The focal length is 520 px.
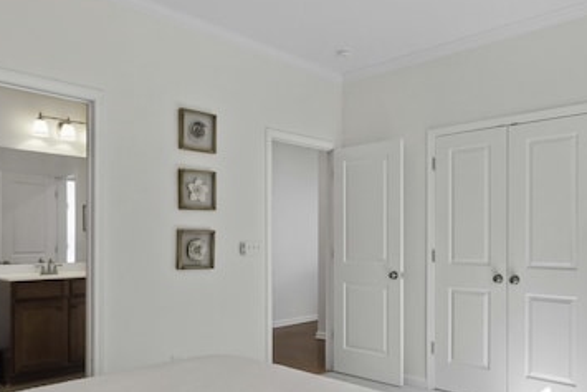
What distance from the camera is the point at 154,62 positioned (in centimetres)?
363

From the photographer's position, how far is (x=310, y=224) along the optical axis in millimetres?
7463

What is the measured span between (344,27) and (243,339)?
2.41 meters

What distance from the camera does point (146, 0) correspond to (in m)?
3.55

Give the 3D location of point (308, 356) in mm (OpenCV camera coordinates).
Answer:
(160, 1642, 5150)

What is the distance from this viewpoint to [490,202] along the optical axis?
12.0 feet

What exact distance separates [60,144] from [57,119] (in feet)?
0.74

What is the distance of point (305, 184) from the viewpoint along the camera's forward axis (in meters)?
7.43

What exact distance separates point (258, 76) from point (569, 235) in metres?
2.57

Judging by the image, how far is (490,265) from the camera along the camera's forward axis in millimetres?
3621

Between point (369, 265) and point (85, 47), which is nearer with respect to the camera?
point (85, 47)

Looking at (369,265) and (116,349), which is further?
(369,265)

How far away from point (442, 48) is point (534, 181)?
50.9 inches

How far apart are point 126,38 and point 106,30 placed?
0.41 ft

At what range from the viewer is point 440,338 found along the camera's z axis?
3.89m

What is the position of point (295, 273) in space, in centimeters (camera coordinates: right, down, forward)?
(4, 111, 725)

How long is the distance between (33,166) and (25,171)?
0.09m

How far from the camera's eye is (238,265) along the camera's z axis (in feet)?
12.9

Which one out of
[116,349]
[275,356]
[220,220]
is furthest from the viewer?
[275,356]

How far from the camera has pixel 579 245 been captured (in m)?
3.18

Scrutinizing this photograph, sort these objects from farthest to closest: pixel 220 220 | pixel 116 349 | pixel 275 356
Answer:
1. pixel 275 356
2. pixel 220 220
3. pixel 116 349

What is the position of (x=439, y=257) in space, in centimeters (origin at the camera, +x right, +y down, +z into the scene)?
(115, 48, 394)
